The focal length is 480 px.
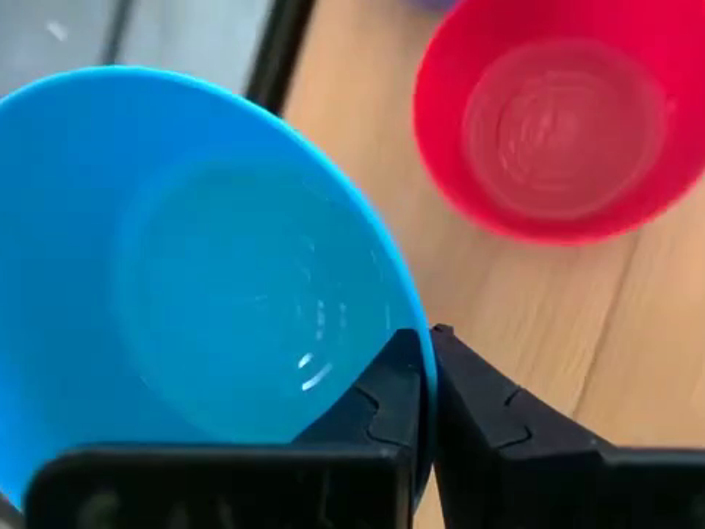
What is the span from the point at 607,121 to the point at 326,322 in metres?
0.18

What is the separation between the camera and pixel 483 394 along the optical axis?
0.233 feet

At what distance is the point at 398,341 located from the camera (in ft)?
0.31

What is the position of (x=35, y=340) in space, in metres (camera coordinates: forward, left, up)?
(0.133, 0.086, -0.021)

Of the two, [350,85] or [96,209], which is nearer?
[96,209]

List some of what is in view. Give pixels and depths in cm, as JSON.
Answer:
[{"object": "blue mini bowl", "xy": [169, 279], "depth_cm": 14.2}]

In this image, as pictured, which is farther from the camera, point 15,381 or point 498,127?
point 498,127

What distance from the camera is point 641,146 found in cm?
21.3

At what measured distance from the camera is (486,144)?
0.795ft

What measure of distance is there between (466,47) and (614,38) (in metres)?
0.07

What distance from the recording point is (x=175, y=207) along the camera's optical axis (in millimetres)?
135

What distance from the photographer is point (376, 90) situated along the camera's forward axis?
28.2 centimetres

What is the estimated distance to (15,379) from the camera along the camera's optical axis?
129 millimetres

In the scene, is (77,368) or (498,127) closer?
(77,368)

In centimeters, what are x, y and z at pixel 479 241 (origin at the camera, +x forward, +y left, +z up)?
(24.4, -6.6, 1.2)

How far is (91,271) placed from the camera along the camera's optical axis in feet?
0.46

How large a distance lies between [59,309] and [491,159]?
198mm

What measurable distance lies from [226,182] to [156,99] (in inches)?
1.18
